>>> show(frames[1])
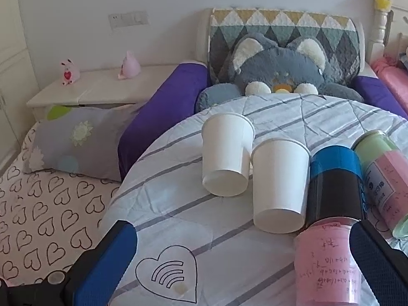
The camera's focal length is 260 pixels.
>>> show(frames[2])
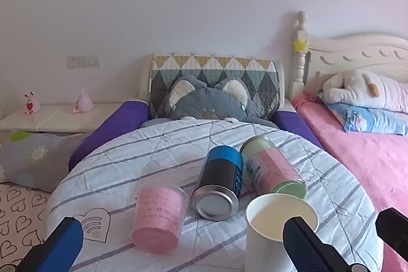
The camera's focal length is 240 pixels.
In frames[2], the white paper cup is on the right.
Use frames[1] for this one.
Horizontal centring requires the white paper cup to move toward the left.
